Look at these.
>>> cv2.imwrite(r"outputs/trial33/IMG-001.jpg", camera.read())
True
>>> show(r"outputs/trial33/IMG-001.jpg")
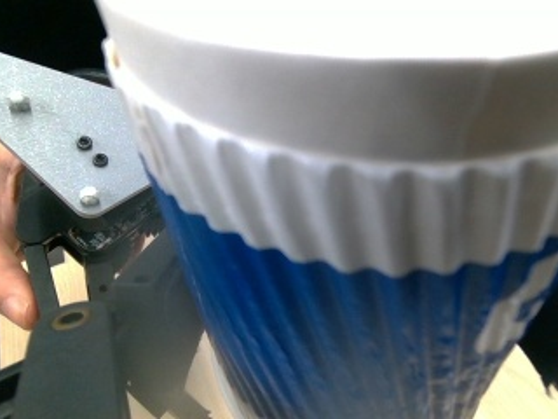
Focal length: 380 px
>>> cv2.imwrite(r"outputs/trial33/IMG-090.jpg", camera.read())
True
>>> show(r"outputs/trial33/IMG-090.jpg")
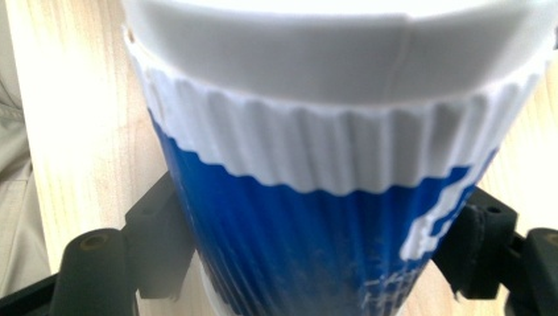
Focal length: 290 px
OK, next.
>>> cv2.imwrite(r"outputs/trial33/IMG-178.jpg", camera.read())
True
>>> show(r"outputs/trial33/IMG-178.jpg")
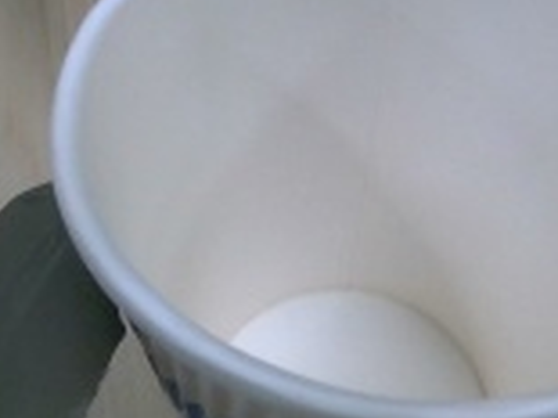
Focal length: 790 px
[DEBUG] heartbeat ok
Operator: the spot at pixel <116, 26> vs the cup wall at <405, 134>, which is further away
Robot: It's the cup wall at <405, 134>.
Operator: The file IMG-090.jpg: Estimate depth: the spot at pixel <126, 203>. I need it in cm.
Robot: 18.1cm, roughly.
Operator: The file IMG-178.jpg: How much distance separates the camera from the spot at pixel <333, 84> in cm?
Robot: Maybe 11.2cm.
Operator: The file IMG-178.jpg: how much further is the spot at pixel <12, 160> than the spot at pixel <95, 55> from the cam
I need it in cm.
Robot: It's 11.6cm deeper.
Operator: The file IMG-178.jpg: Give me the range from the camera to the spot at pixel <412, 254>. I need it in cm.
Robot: I'd say 15.0cm.
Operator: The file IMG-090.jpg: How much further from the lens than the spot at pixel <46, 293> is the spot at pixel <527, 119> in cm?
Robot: Around 14.1cm, I think.
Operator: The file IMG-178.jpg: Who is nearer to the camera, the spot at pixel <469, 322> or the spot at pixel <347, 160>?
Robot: The spot at pixel <347, 160> is in front.
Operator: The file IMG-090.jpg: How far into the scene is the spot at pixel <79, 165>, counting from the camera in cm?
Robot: 17.9cm or so.
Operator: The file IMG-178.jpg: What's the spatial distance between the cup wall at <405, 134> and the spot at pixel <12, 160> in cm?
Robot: Somewhere around 11.2cm.
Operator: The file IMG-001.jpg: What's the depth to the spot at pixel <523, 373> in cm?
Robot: Around 39.9cm.
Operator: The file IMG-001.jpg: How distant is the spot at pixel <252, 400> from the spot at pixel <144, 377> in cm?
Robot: ~2.1cm
